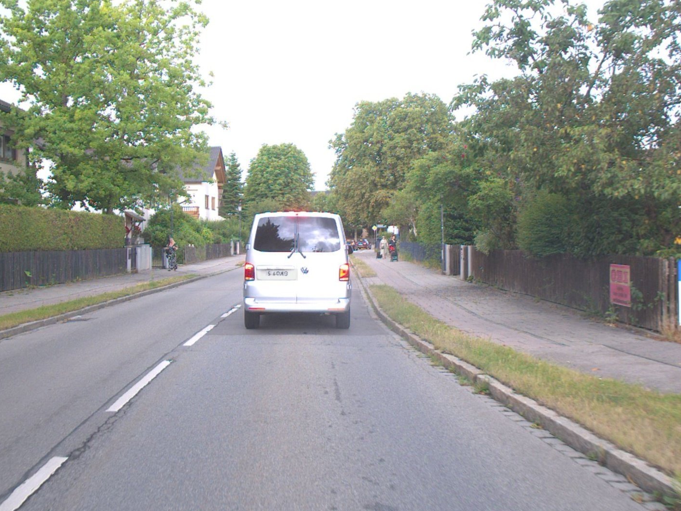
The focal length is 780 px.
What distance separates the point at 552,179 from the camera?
12.3 metres

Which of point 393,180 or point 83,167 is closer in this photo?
point 83,167

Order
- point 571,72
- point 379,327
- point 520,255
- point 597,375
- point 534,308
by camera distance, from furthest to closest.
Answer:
point 520,255
point 534,308
point 379,327
point 571,72
point 597,375

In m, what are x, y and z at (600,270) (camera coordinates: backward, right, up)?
(-13.50, 4.41, -0.24)

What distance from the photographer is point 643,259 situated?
37.9ft

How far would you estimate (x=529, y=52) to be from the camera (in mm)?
13686

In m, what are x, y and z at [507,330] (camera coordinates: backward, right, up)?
(-11.99, 2.52, -1.08)

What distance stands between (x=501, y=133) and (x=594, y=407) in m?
6.46

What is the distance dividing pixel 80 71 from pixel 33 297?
11658 mm

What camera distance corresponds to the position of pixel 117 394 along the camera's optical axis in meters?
7.71

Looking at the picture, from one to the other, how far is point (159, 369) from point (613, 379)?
5.03 m

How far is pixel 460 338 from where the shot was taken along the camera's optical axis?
10727 mm

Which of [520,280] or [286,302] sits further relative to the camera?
[520,280]

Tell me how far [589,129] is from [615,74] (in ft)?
6.46

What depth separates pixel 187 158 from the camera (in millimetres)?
32882

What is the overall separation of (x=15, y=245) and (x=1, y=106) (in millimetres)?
10283

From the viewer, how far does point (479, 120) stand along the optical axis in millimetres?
13601

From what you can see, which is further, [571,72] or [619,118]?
[619,118]

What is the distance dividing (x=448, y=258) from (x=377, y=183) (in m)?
35.6

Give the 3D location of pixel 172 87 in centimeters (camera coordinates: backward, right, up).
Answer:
(-3037, -661, 632)

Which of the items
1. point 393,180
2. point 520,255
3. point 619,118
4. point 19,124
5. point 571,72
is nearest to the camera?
point 571,72

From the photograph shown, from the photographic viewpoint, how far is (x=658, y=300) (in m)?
11.0

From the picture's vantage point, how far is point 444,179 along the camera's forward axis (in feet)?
64.6
